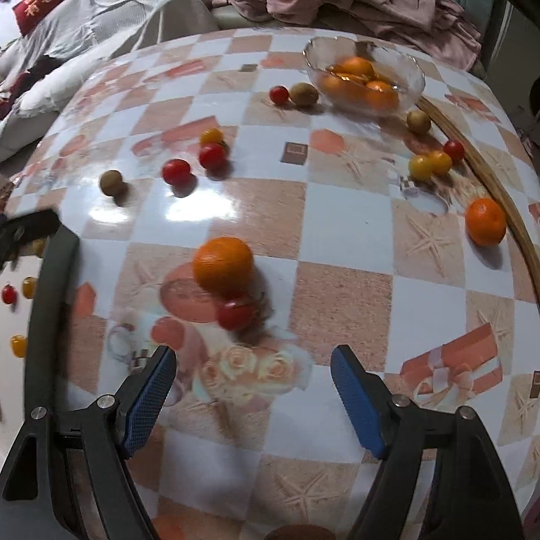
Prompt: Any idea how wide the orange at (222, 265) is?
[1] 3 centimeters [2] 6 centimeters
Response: 1

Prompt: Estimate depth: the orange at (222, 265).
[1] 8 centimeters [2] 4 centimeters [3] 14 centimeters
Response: 3

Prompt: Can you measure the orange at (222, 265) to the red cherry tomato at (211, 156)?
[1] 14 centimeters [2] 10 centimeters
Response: 2

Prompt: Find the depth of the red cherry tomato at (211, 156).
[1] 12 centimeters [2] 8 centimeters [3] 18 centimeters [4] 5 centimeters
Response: 3

